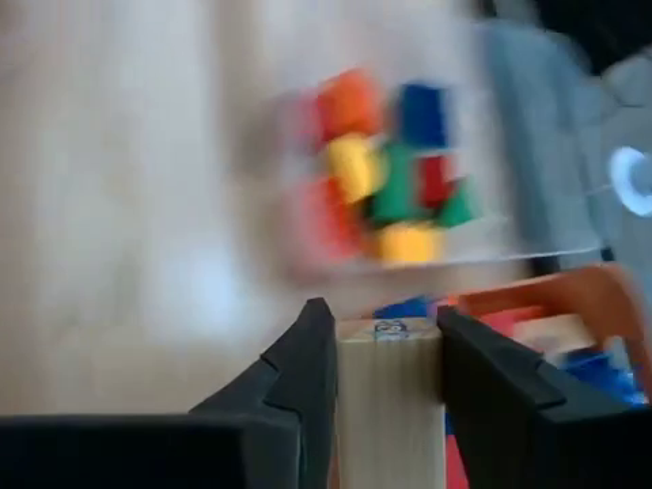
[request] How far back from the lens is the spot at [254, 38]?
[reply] 0.277 meters
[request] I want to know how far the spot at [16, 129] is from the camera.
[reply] 0.219 meters
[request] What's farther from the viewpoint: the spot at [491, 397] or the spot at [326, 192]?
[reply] The spot at [326, 192]
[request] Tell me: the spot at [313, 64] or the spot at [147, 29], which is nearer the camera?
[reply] The spot at [147, 29]
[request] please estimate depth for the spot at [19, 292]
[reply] 0.207 meters
